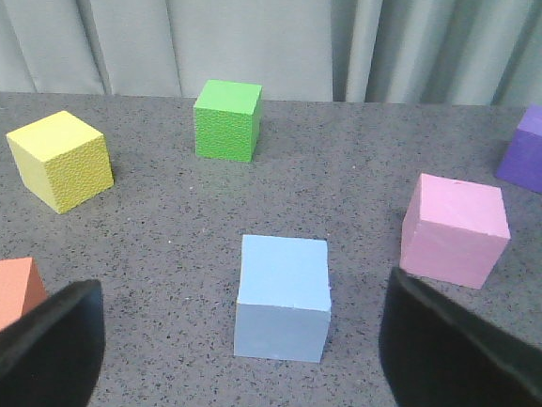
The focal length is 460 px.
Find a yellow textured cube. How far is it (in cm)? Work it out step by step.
Pixel: (58, 151)
Edges: (46, 118), (81, 202)
Apparent size = √((81 − 46)² + (202 − 118)²) = 91 px
Physical size ≈ 8.4 cm
Distance from the camera = focal length × physical size / apparent size = 460 × 8.4 / 91 = 42.5 cm
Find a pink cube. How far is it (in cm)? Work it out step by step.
Pixel: (455, 226)
Edges: (404, 220), (506, 242)
Apparent size = √((506 − 404)² + (242 − 220)²) = 104 px
Physical size ≈ 8.0 cm
Distance from the camera = focal length × physical size / apparent size = 460 × 8.0 / 104 = 35.4 cm
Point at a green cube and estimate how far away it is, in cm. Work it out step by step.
Pixel: (227, 108)
Edges: (222, 158), (230, 82)
Apparent size = √((230 − 222)² + (158 − 82)²) = 76 px
Physical size ≈ 8.2 cm
Distance from the camera = focal length × physical size / apparent size = 460 × 8.2 / 76 = 49.6 cm
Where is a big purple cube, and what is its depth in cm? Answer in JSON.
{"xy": [519, 169], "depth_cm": 46.3}
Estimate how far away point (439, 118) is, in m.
0.57
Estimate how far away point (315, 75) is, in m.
0.58
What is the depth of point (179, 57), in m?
0.57
